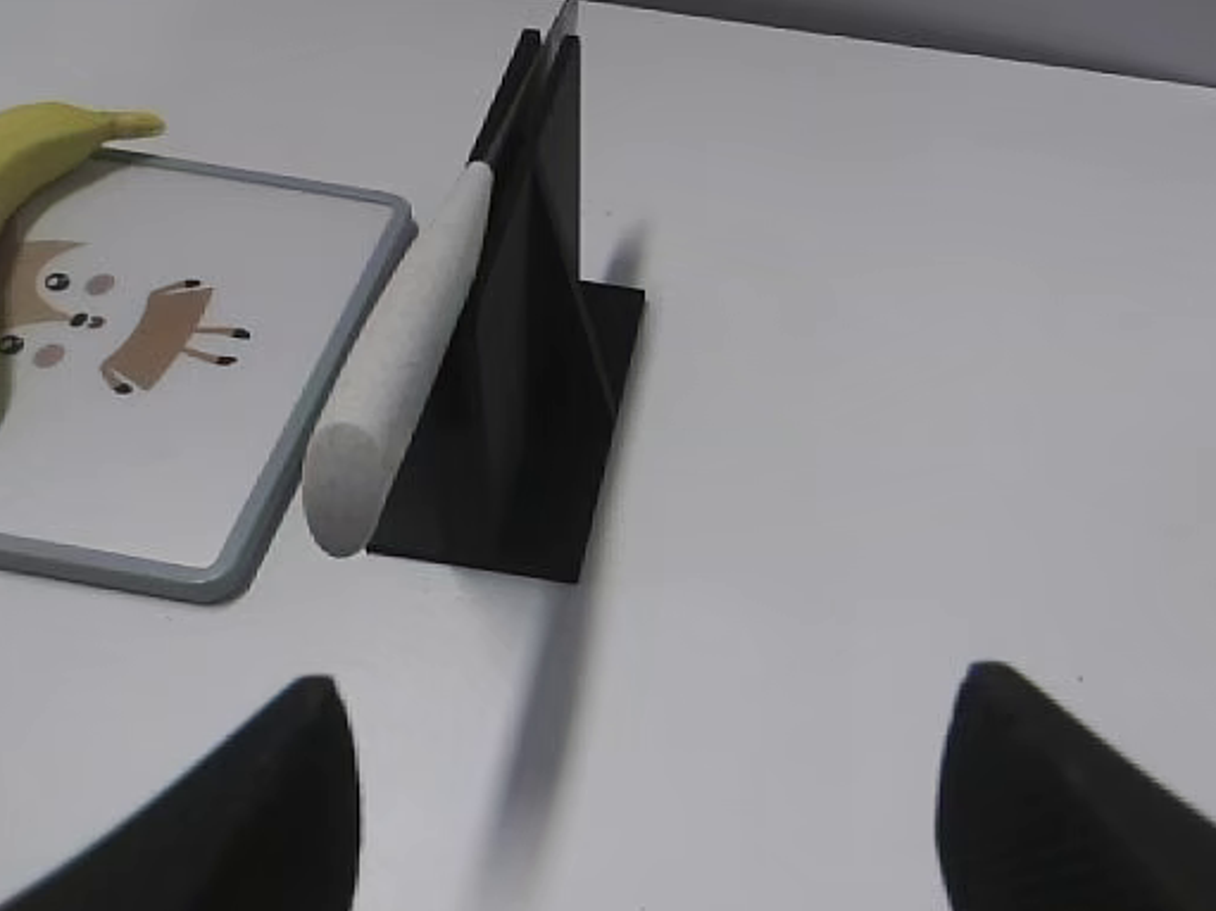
Prompt: In the real world, how wide is the pale whitish handle? No need to be exact.
Response: 2 centimeters.

